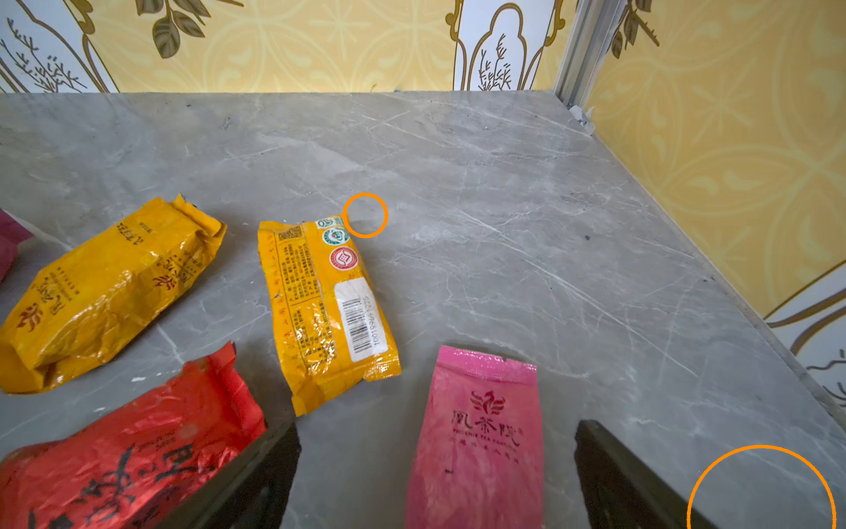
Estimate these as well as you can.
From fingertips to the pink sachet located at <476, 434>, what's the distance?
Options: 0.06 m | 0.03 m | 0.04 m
0.04 m
